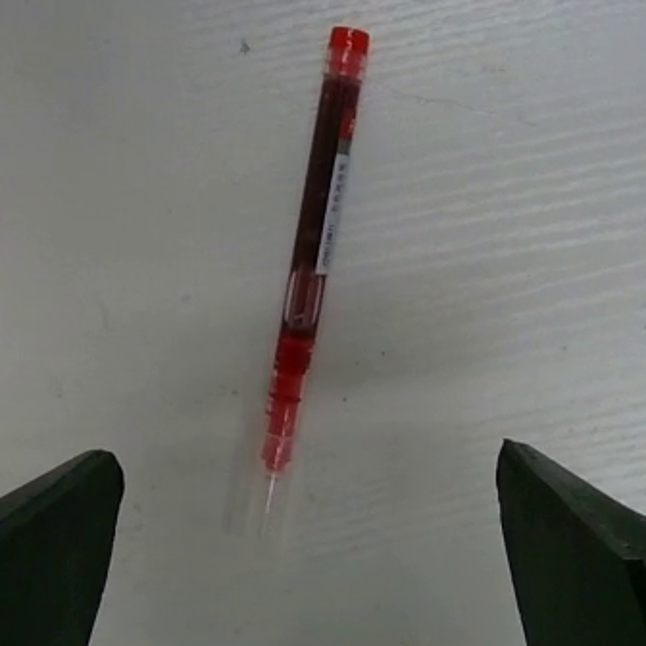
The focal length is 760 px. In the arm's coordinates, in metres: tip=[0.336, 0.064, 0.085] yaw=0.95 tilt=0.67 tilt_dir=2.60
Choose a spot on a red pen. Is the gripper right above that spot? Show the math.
Red pen: pixel (350, 43)
Going straight down, the gripper lands at: (329, 392)
Gap right in the picture ≈ 0.007 m
Gap up in the picture ≈ 0.087 m
Picture right, in the arm's axes = (cos(yaw), sin(yaw)) = (cos(0.95), sin(0.95)) = (0.582, 0.813)
Picture up, in the arm's axes = (-sin(yaw), cos(yaw)) = (-0.813, 0.582)
Move = gap right × picture right + gap up × picture up = 0.007 × (0.582, 0.813) + 0.087 × (-0.813, 0.582) = (-0.067, 0.056) m
Goal = tip + move = (0.336, 0.064) + (-0.067, 0.056) = (0.269, 0.120) m
Length of the move = √((-0.067)² + 0.056²) = 0.087 m
Lined up (within 0.02 m)? 0.087 ≥ 0.02, so no
